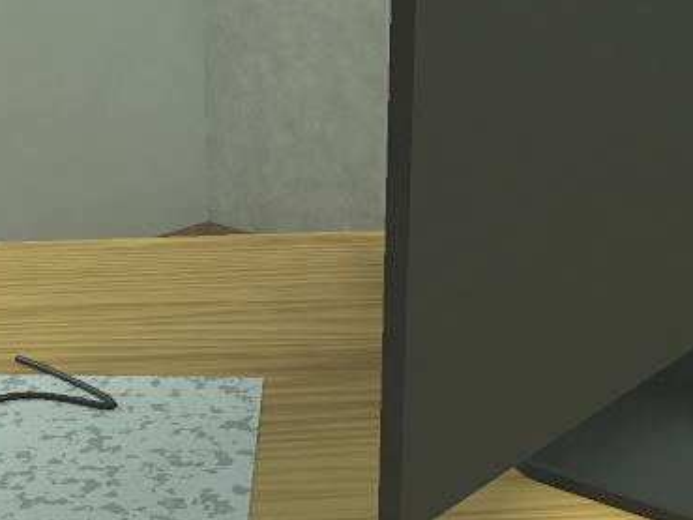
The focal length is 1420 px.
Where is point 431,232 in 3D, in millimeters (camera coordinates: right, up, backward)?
(24, 8, -401)

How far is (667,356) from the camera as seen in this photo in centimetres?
55.5

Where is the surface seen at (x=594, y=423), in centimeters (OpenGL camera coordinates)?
(11.6, -7.7, -67.1)

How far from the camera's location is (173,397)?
713mm

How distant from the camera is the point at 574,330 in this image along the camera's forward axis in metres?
0.49

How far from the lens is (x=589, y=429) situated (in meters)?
0.67

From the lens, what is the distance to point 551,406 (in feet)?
1.59

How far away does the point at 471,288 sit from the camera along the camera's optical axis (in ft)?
1.40

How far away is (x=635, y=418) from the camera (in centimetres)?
67.7

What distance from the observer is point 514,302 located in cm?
44.8

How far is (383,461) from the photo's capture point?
1.372 ft

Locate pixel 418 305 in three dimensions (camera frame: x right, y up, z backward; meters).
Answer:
(0.020, -0.013, -0.404)
